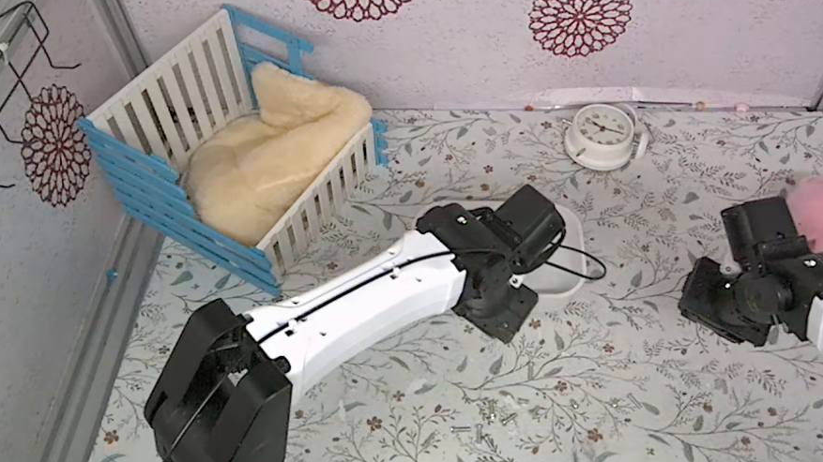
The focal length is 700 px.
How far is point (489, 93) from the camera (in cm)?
125.8
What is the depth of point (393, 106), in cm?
126.7
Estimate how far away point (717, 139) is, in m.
1.205
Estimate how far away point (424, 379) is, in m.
0.927
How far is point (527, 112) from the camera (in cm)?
125.6
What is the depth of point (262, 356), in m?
0.475
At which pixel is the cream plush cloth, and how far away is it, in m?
(298, 121), 1.118 m
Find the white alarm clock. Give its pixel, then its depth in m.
(602, 136), 1.150 m
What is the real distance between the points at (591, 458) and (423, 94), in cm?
67.5
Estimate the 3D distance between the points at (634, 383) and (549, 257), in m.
0.310
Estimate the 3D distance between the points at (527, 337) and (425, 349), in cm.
14.2
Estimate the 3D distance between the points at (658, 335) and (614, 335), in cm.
6.0
